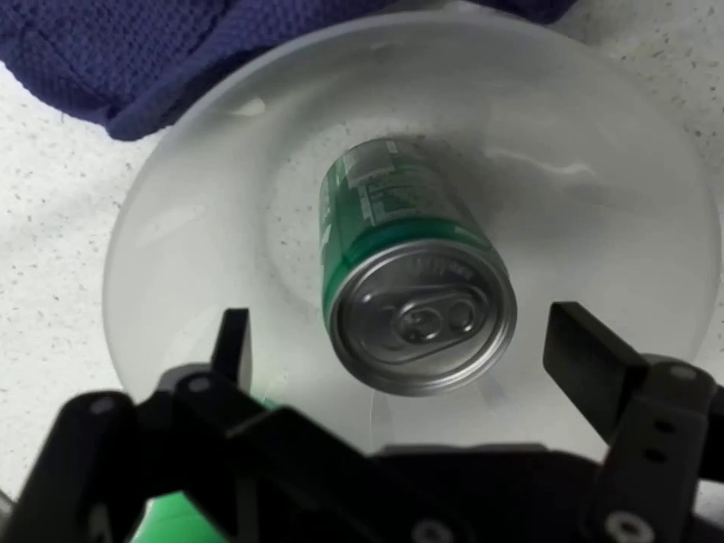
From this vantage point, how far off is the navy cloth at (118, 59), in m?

The depth is 0.223 m.

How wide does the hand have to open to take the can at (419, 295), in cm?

Around 5.0 cm, I'd say.

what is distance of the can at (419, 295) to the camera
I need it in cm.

That's 15.8 cm.

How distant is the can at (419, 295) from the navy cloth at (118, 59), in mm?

That's roughly 155 mm.

